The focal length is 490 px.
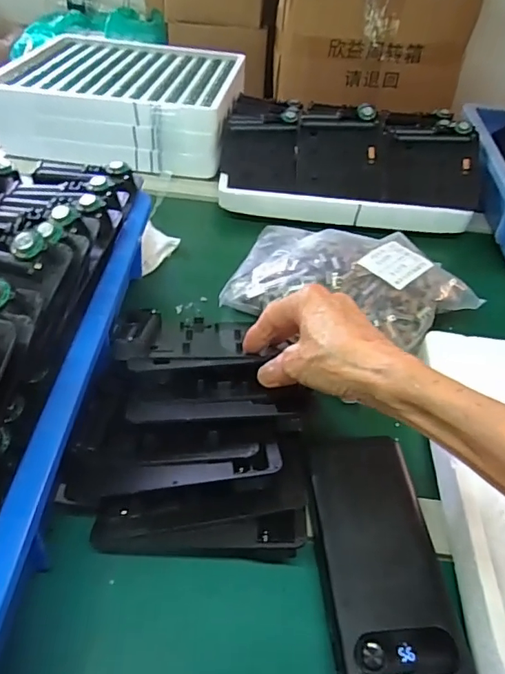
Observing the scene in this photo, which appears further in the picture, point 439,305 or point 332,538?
point 439,305

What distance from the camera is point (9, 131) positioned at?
68.1cm

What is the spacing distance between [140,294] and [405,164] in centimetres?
40.8

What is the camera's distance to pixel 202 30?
1843 millimetres

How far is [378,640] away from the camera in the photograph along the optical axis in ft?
0.886

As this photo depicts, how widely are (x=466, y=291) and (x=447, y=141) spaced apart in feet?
0.907

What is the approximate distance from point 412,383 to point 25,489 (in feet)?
0.682

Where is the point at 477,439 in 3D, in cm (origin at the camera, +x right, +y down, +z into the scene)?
(10.5, 4.7, 22.7)

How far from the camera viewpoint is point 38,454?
27.5 cm

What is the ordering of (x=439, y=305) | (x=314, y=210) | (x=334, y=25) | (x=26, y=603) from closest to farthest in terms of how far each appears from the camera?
(x=26, y=603) → (x=439, y=305) → (x=314, y=210) → (x=334, y=25)

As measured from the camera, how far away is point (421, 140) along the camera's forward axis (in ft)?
2.149

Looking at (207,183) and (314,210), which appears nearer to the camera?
(314,210)

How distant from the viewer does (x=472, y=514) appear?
0.307m

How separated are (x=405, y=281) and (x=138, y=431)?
277 mm

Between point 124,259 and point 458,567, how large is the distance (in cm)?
34.0

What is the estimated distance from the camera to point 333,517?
319mm

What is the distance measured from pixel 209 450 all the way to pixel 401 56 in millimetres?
1835

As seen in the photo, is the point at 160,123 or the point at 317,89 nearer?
the point at 160,123

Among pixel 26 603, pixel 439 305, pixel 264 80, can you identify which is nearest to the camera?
pixel 26 603

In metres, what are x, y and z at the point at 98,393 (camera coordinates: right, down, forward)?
(-0.117, 0.043, 0.373)

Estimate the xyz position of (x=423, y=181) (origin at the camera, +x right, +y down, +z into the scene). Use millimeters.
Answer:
(231, -209, 651)

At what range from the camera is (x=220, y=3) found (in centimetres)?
178.4

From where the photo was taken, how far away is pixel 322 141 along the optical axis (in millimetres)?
639
